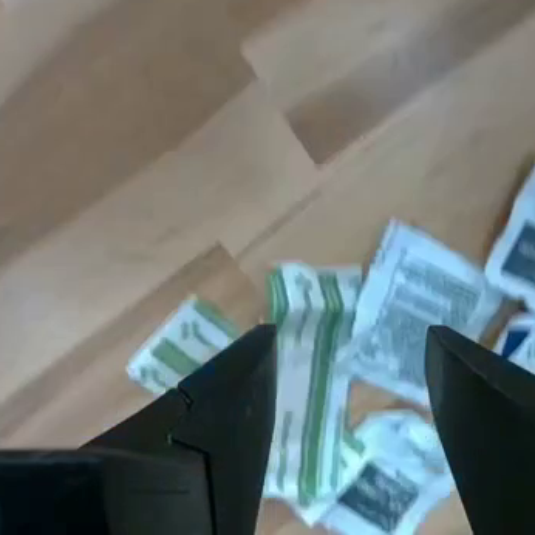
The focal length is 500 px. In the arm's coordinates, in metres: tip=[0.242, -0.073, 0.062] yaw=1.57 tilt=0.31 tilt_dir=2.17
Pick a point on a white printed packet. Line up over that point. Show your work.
White printed packet: at (197, 333)
Spot straight below the gripper: (289, 287)
Gap right in the image ≈ -0.031 m
Gap up in the image ≈ -0.015 m
Image right, in the arm's axes = (cos(yaw), sin(yaw)) = (cos(1.57), sin(1.57)) = (0.001, 1.000)
Image up, in the arm's axes = (-sin(yaw), cos(yaw)) = (-1.000, 0.001)
Move = gap right * image right + gap up * image up = -0.031 * (0.001, 1.000) + (-0.015) * (-1.000, 0.001) = (0.015, -0.031) m
Goal = tip + move = (0.242, -0.073) + (0.015, -0.031) = (0.257, -0.104) m
Length of the move = sqrt(0.015^2 + (-0.031)^2) = 0.034 m
Lined up before the move (within 0.02 m)? 0.034 >= 0.02, so no
